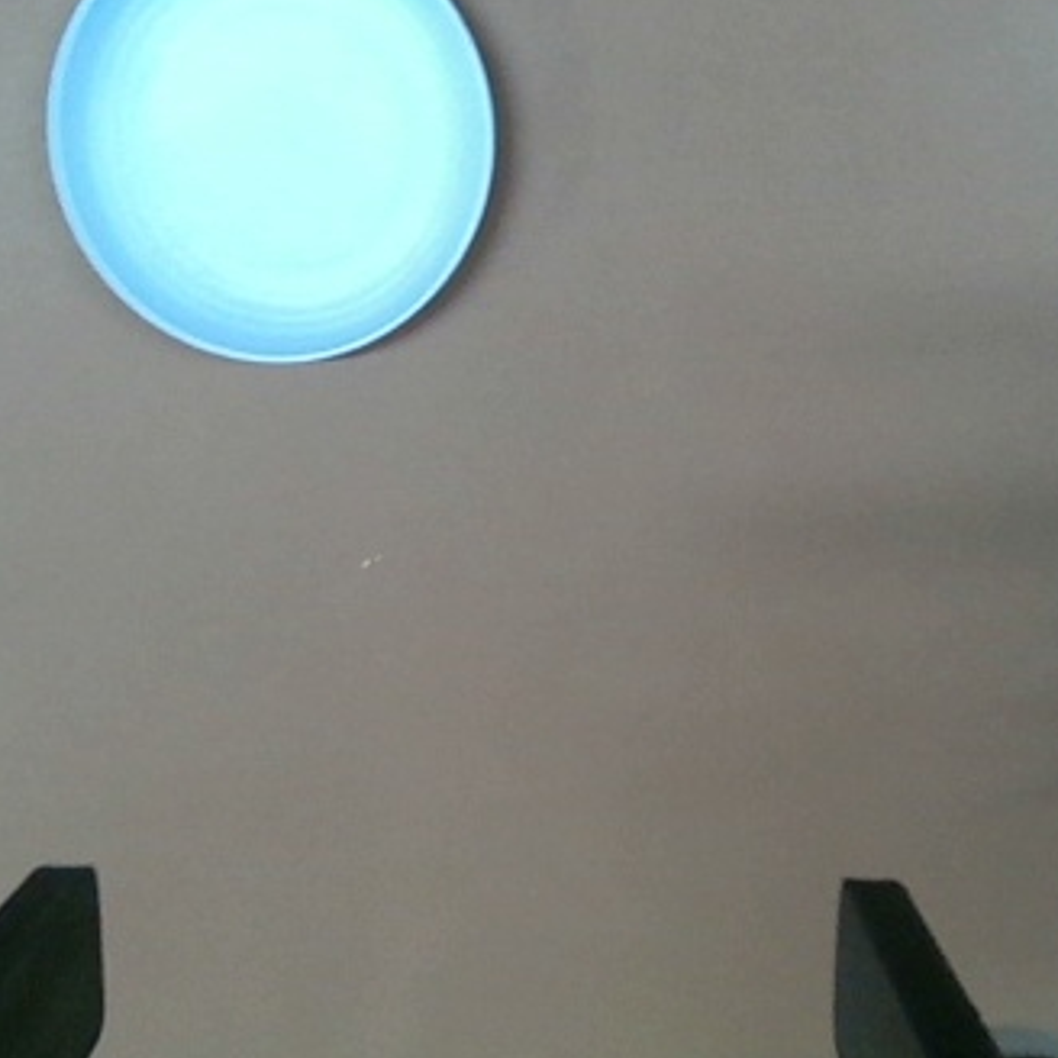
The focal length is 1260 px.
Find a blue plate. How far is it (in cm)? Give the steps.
Pixel: (269, 127)
Edges: (49, 130), (491, 130)
Span in the image = 491 − 49 = 442 px
Actual span ≈ 19.9 cm
Distance from the camera = focal length × actual span / span in the image = 1260 × 19.9 / 442 = 56.7 cm
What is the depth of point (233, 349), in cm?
57.9
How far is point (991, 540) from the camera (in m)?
0.605
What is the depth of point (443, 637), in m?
0.629
